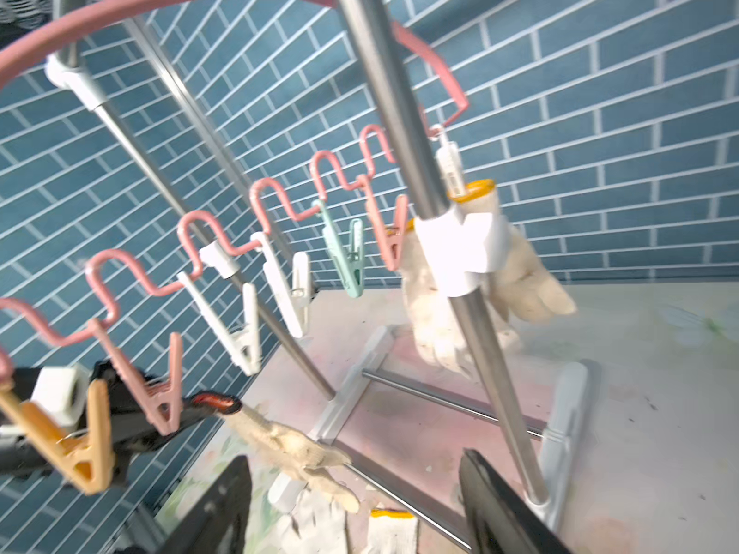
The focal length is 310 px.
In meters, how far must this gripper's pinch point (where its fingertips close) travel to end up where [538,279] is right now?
0.247

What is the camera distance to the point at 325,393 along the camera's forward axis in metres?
0.595

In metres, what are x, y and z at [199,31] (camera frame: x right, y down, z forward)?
(-0.376, -0.503, 0.674)

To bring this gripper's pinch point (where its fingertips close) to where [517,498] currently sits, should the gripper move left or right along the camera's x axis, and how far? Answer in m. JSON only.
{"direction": "right", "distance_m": 0.040}

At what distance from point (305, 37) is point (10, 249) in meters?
0.671

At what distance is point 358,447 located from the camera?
562mm

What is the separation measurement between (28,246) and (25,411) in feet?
1.832

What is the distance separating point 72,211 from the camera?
61.5 centimetres

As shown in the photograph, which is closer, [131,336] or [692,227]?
[692,227]

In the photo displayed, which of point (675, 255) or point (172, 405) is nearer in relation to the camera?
point (172, 405)

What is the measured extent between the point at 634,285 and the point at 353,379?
1.753 ft

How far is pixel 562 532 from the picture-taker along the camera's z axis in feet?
1.230

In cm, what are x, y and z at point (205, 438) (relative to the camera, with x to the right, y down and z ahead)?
(-44.6, 40.9, 79.9)

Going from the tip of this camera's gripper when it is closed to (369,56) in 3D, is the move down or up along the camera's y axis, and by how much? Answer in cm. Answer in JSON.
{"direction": "up", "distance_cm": 14.3}

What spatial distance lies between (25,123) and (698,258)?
1237 millimetres

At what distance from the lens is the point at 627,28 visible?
423 millimetres

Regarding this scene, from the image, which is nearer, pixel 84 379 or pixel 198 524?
pixel 198 524

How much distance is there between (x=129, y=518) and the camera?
669 mm

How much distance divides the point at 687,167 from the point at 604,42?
20.7 cm

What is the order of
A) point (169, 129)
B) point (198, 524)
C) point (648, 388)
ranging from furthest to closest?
point (169, 129) > point (648, 388) > point (198, 524)

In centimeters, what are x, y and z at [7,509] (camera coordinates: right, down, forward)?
(-68.6, 41.0, 52.5)

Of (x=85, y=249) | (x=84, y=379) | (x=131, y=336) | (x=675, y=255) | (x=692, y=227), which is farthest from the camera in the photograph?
(x=131, y=336)

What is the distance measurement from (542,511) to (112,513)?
869mm

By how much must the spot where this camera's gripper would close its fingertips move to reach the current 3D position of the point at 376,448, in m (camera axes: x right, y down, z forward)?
(0.017, 0.233, 0.454)

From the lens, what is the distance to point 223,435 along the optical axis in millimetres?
739

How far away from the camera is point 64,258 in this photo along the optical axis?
60.0 cm

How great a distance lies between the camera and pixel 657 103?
454 mm
